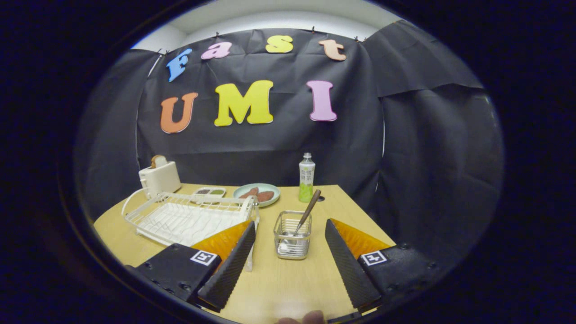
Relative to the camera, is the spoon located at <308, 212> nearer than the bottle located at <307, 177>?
yes
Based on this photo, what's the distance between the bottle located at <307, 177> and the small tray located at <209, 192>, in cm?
approx. 45.7 centimetres
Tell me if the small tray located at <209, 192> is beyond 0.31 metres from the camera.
yes
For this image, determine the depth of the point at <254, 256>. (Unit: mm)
approx. 251 millimetres
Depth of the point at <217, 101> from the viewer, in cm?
approx. 69.2 centimetres
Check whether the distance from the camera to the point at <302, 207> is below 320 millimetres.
no
